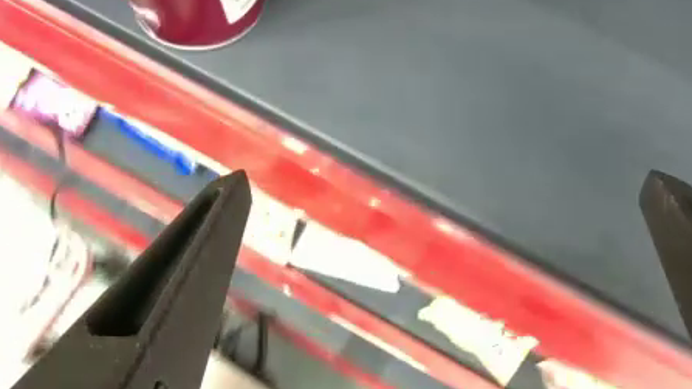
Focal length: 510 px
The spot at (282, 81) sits 26.1 cm from the camera.
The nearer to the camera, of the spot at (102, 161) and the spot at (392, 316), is the spot at (392, 316).
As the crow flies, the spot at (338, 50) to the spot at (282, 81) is 3.5 cm.
